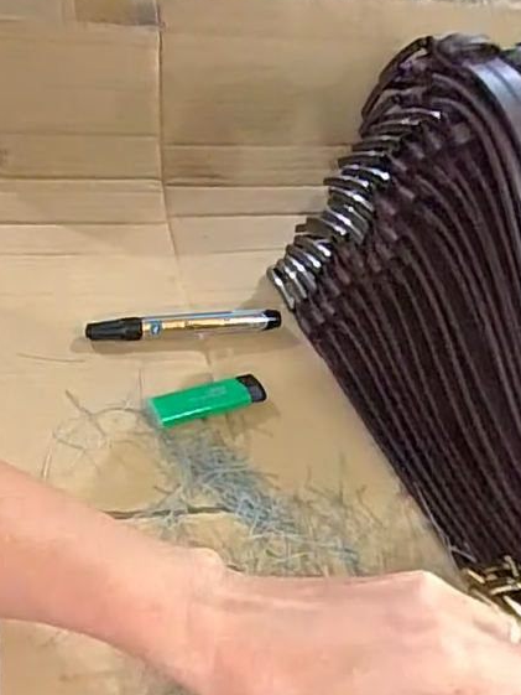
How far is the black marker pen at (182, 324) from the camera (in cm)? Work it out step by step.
Edges: (84, 333), (281, 318)
Real size across the view ≈ 14.4 cm
Size in the image = √((281 − 84)² + (333 − 318)²) = 198 px
Focal length ≈ 730 px
Depth = focal length × real size / size in the image = 730 × 14.4 / 198 = 53.1 cm
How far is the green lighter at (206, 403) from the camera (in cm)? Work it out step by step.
Edges: (149, 413), (262, 385)
Real size across the view ≈ 7.7 cm
Size in the image = √((262 − 149)² + (413 − 385)²) = 116 px
Depth = focal length × real size / size in the image = 730 × 7.7 / 116 = 48.5 cm
